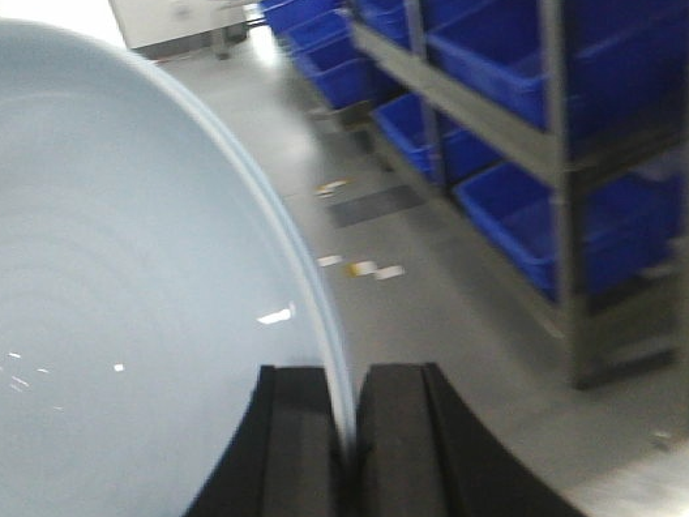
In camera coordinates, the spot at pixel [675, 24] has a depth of 48.2 inches.
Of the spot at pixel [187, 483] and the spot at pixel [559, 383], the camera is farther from the spot at pixel [559, 383].
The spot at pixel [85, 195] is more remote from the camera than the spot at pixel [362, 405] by 1.9 inches.
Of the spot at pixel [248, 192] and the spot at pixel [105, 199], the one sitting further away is the spot at pixel [105, 199].
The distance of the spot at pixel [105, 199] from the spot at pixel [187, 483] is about 2.7 inches.
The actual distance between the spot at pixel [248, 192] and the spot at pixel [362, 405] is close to 2.0 inches.
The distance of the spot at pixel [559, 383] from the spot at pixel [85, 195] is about 55.7 inches.
